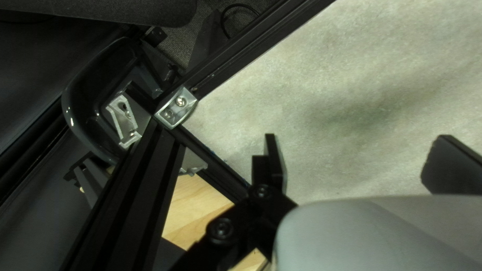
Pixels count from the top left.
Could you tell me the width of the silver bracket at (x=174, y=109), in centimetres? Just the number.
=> 2.3
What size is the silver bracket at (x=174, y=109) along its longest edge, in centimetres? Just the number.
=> 3.4
